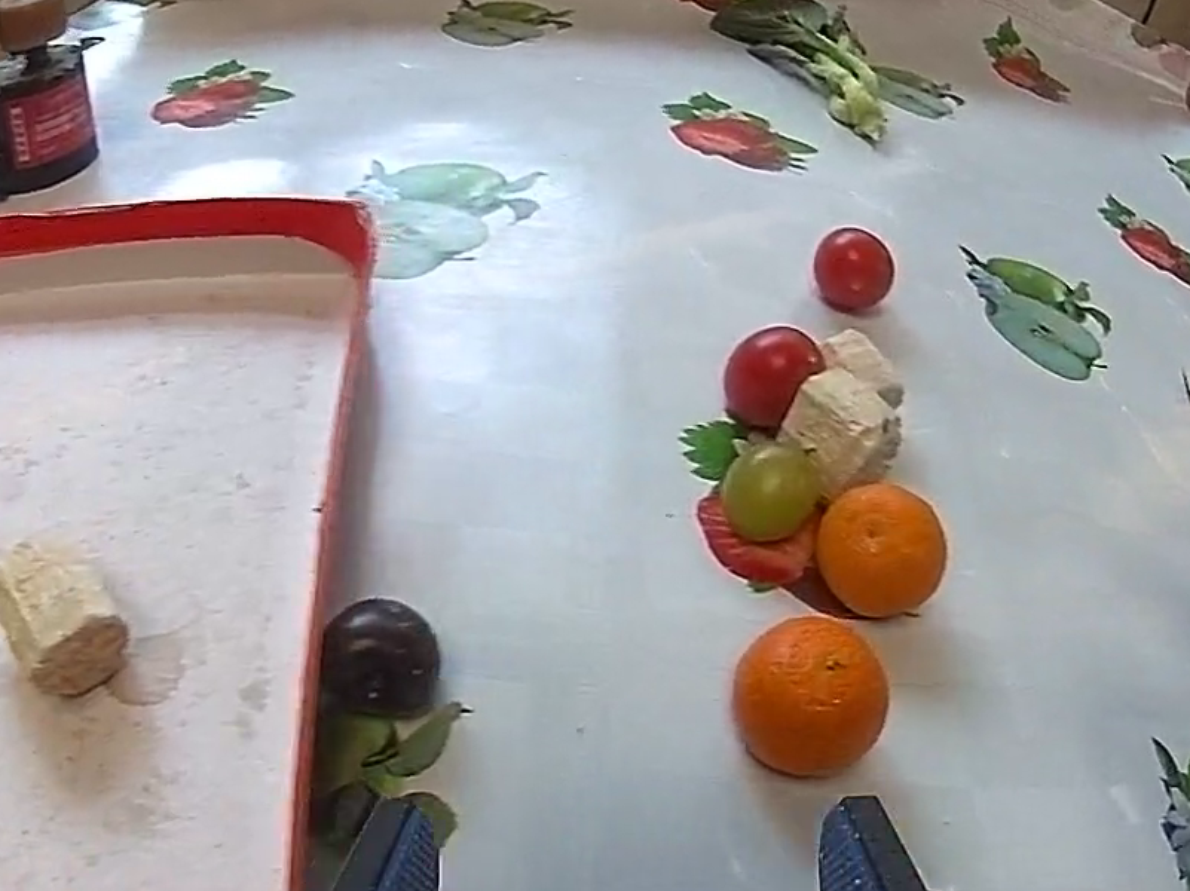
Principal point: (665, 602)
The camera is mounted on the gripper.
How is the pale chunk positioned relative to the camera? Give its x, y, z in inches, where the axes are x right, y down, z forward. [-4.9, 0.4, 6.8]
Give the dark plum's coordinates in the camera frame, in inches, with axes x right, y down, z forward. [-2.1, 0.6, 7.6]
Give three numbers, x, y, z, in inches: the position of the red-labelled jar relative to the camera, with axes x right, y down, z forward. [-10.1, -8.1, 11.8]
